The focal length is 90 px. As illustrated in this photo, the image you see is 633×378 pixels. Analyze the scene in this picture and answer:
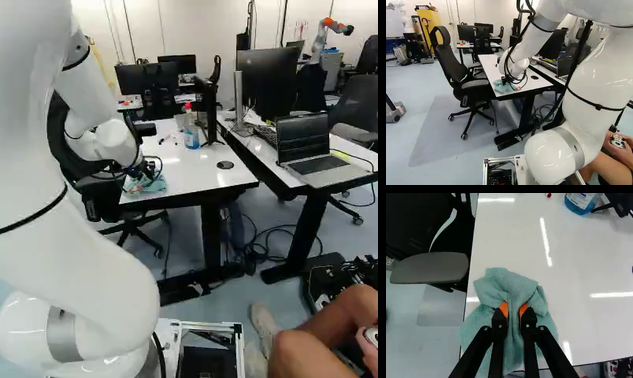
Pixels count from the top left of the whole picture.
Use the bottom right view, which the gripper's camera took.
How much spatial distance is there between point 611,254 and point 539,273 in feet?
0.762

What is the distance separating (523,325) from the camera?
0.129 meters

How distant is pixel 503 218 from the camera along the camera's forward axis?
0.313 meters

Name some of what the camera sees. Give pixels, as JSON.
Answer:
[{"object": "green towel", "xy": [515, 285]}]

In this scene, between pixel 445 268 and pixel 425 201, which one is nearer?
pixel 445 268

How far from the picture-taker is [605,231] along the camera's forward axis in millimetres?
297

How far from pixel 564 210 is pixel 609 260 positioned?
9.19 inches

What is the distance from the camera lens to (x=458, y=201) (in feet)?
1.760

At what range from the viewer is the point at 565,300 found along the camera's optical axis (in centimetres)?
22.2

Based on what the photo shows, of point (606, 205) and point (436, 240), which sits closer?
point (606, 205)

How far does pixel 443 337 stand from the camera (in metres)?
0.897

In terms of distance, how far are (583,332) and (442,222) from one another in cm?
83.1

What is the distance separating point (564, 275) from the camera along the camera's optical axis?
243 millimetres

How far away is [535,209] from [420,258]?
0.410 meters

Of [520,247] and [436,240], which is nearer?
[520,247]

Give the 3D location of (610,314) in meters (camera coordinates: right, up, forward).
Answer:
(0.227, -0.060, 0.211)

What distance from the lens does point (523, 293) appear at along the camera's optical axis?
168 mm

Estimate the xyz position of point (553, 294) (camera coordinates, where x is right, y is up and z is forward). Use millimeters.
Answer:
(98, -13, 226)
